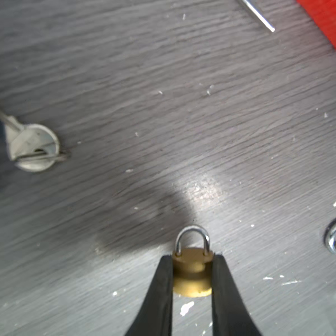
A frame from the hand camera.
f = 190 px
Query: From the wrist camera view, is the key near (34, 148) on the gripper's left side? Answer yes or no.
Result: Yes.
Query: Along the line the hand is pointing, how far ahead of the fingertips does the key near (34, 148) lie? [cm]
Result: 1.1cm.
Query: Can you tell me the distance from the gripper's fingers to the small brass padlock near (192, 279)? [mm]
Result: 9mm.
